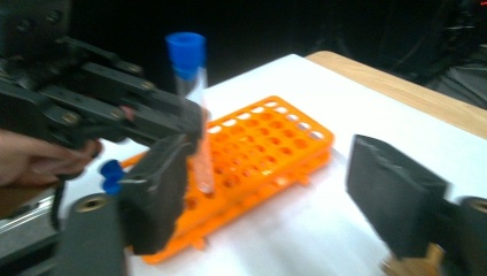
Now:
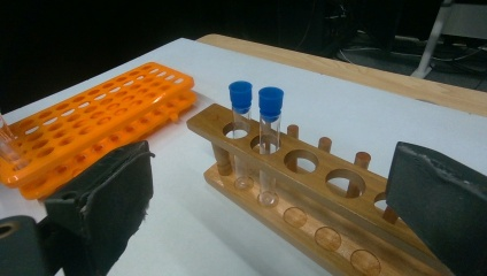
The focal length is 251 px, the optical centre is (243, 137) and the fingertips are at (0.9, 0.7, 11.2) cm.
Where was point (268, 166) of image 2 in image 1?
out of view
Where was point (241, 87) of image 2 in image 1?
out of view
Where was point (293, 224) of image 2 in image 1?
out of view
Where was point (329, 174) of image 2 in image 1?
out of view
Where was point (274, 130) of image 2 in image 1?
out of view
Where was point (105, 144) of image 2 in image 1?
[227, 206]
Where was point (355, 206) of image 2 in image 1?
out of view
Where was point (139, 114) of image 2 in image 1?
[272, 177]
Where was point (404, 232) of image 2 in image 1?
out of view
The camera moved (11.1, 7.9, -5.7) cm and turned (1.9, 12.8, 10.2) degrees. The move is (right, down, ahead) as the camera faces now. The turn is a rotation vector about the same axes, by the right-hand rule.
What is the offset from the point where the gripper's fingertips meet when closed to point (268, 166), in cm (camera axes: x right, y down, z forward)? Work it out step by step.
In image 1: out of view, so can't triangulate
Depth by eye ≈ 16.9 cm
Right of the camera = (x − centre x) × depth / focal length = (268 − 243) × 16.9 / 251 = 1.7 cm
Down from the camera = (y − centre y) × depth / focal length = (166 − 137) × 16.9 / 251 = 2.0 cm
From the fingertips = (right, down, depth) − fingertips = (1.7, 2.0, 16.9) − (0.9, 0.7, 11.2) = (0.8, 1.3, 5.7) cm
If I closed now, would that point be between the fingertips? no
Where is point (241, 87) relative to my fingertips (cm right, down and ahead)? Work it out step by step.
In image 1: out of view, so can't triangulate
Depth by eye ≈ 17.1 cm
Right of the camera = (x − centre x) × depth / focal length = (241 − 243) × 17.1 / 251 = -0.1 cm
Down from the camera = (y − centre y) × depth / focal length = (87 − 137) × 17.1 / 251 = -3.4 cm
From the fingertips = (right, down, depth) − fingertips = (-0.1, -3.4, 17.1) − (0.9, 0.7, 11.2) = (-1.0, -4.1, 5.9) cm
If I closed now, would that point be between the fingertips? no
